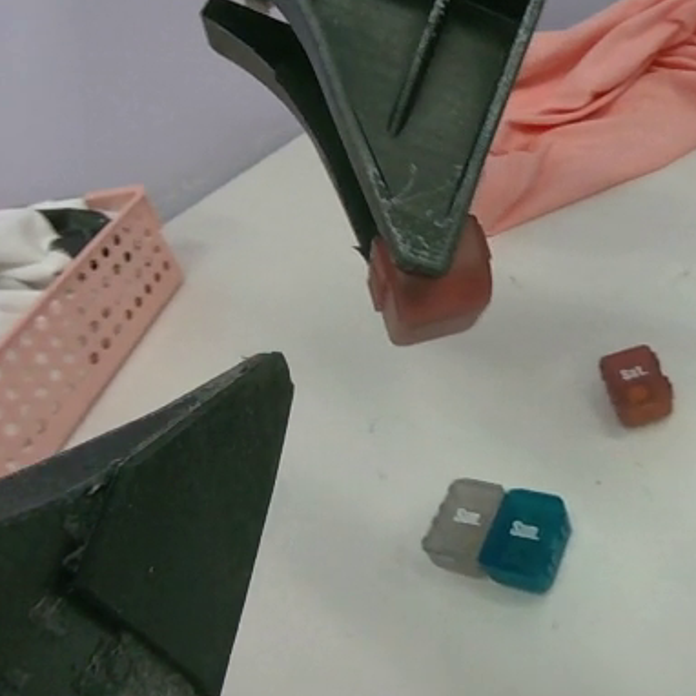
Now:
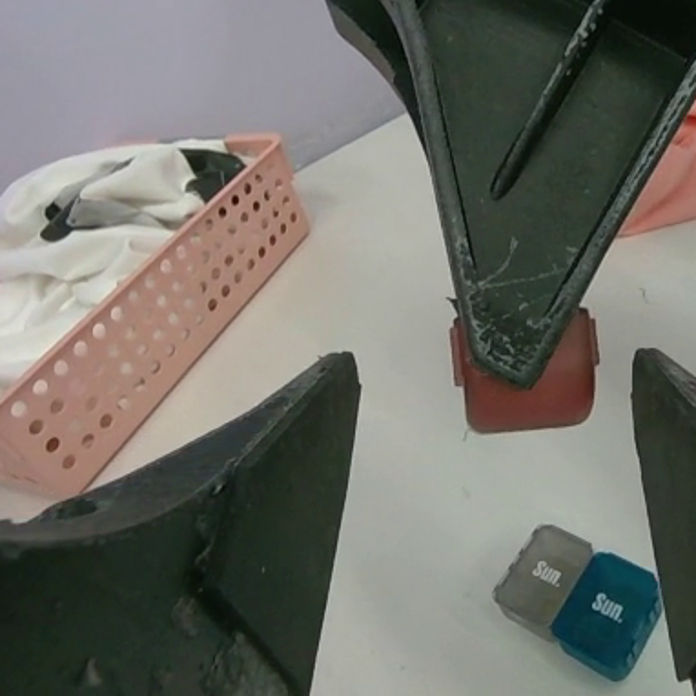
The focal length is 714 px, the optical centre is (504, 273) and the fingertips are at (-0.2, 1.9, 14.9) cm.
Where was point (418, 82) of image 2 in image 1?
[317, 54]
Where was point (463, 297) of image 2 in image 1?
[382, 214]
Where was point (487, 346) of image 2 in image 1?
[407, 246]
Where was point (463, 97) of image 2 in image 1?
[353, 64]
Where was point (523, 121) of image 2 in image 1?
[405, 75]
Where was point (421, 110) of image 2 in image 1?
[322, 76]
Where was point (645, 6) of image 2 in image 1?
out of view
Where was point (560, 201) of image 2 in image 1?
[442, 133]
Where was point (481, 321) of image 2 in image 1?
[399, 228]
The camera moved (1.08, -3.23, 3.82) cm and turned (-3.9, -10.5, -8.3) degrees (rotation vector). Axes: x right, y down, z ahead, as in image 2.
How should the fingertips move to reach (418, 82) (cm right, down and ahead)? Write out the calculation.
Same point in image 1: (317, 54)
Lens distortion: small
Corrected for the turn = (317, 54) rotated by (3.9, 10.5, 8.3) degrees = (485, -9)
Disparity in y = -9 - 82 = -91 px
Pixels from centre = -9 - 273 = -282 px
Depth = (focal length × move down - pixels from centre × move ahead) / disparity = (714 × (-3.23) - (-282) × 3.82) / (-91) = (-2306.22 - (-1077.24)) / (-91) = -1228.98 / (-91) = 13.5 cm
Right of the camera = (x - centre x) × depth / focal length = (418 - 504) × 13.5 / 714 = -1.6 cm
Down from the camera = (y - centre y) × depth / focal length = (82 - 273) × 13.5 / 714 = -3.6 cm
Offset = (right, down, depth) - fingertips = (-1.6, -3.6, 13.5) - (-0.2, 1.9, 14.9) = (-1.4, -5.5, -1.4) cm
Between the fingers? no
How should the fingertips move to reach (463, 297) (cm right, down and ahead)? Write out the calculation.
Same point in image 1: (382, 214)
Lens distortion: small
Corrected for the turn = (382, 214) rotated by (3.9, 10.5, 8.3) degrees = (526, 158)
Disparity in y = 158 - 297 = -139 px
Pixels from centre = 158 - 273 = -115 px
Depth = (focal length × move down - pixels from centre × move ahead) / disparity = (714 × (-3.23) - (-115) × 3.82) / (-139) = (-2306.22 - (-439.3)) / (-139) = -1866.92 / (-139) = 13.4 cm
Right of the camera = (x - centre x) × depth / focal length = (463 - 504) × 13.4 / 714 = -0.8 cm
Down from the camera = (y - centre y) × depth / focal length = (297 - 273) × 13.4 / 714 = 0.5 cm
Offset = (right, down, depth) - fingertips = (-0.8, 0.5, 13.4) - (-0.2, 1.9, 14.9) = (-0.6, -1.4, -1.5) cm
Between the fingers? no
